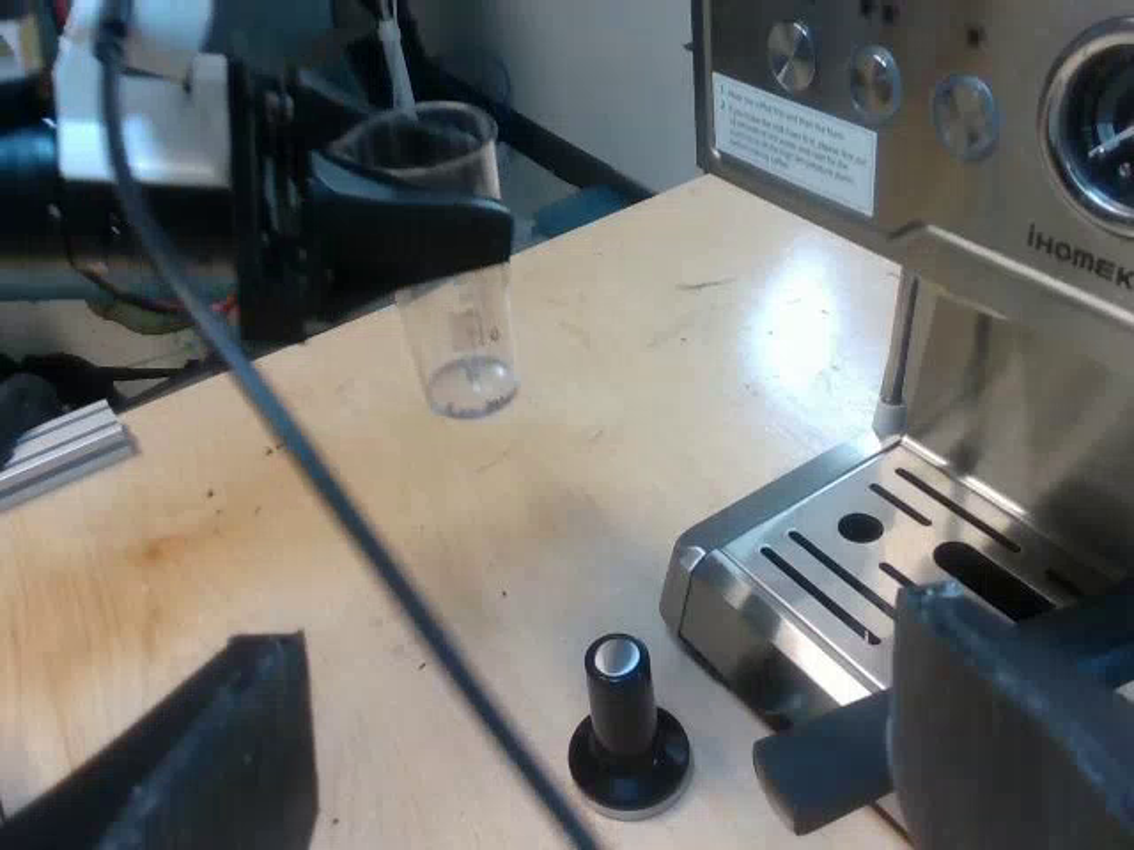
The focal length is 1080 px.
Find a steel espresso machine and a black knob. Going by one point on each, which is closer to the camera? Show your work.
Steel espresso machine: at (954, 137), depth ≈ 26.4 cm
Black knob: at (631, 757), depth ≈ 42.4 cm
Compare the depths: 26.4 < 42.4
Closer: steel espresso machine
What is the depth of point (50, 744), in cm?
48.2
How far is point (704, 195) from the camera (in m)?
0.826
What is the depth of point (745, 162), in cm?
33.7
